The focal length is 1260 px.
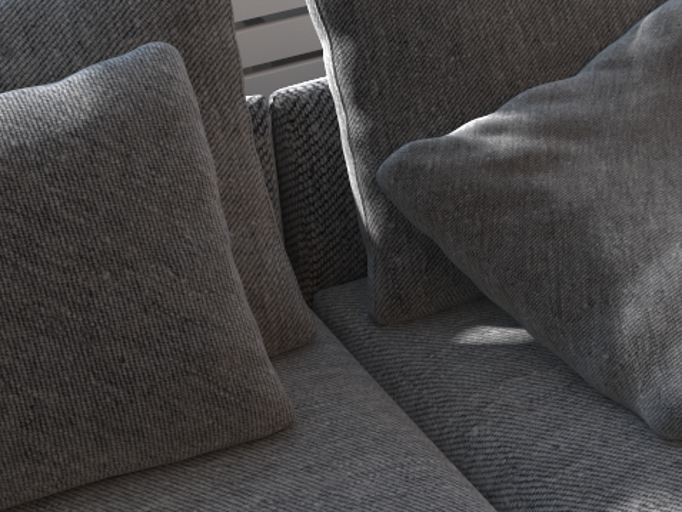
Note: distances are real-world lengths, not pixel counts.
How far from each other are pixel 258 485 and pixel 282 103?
0.53 meters

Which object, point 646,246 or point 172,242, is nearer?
point 172,242

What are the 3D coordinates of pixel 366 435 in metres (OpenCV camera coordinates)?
(0.03, 0.19, 1.37)

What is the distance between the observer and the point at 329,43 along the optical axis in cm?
154

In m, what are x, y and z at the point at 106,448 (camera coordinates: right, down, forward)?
(-0.24, 0.20, 1.27)

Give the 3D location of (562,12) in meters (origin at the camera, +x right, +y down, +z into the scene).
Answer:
(0.27, -0.30, 1.57)

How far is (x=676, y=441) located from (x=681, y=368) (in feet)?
0.25

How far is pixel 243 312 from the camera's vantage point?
1.34 m

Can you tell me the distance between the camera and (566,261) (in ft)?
4.64

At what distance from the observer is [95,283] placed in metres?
1.25

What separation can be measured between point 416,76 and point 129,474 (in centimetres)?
58

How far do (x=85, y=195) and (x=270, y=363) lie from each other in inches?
10.8

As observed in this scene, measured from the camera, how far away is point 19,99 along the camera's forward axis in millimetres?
1286

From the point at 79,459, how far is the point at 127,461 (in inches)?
2.1

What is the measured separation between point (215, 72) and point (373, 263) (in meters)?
0.31

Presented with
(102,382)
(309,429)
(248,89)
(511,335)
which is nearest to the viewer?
(102,382)

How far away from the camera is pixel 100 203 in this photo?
126 centimetres

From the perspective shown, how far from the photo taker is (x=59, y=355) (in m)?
1.24

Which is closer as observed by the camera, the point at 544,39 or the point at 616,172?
the point at 616,172

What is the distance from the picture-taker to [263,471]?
1.31 m

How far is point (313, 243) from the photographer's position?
1.67 meters

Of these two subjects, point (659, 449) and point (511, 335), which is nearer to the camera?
point (659, 449)

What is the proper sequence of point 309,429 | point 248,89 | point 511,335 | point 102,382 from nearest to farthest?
point 102,382 → point 309,429 → point 511,335 → point 248,89
